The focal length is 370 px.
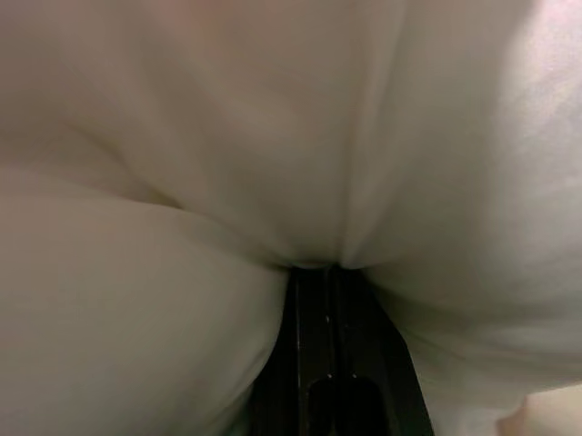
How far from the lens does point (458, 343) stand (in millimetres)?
80

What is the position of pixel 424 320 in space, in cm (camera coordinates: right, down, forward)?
(3.0, 2.4, 8.0)

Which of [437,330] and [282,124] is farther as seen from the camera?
[437,330]

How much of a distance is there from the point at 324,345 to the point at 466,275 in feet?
0.094

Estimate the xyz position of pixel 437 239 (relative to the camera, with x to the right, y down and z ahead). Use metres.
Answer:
(0.026, 0.005, 0.065)

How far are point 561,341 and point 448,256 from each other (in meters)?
0.028

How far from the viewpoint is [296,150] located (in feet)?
0.202

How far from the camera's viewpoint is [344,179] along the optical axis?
0.063 metres

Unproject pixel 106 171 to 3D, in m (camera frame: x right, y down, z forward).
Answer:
(-0.035, -0.008, 0.070)

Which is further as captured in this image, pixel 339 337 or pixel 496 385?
pixel 496 385

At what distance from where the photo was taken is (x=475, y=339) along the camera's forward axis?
0.253ft

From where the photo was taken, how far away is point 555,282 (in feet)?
0.200

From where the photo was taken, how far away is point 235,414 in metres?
0.063

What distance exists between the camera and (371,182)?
0.063m

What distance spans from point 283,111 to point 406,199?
0.026 m

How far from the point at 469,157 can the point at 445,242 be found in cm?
1.6

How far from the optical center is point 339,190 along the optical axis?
0.064 metres

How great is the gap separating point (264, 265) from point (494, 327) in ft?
0.155

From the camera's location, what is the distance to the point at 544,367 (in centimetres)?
7.6

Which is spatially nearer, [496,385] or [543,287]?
[543,287]

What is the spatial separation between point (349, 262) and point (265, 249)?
0.056ft
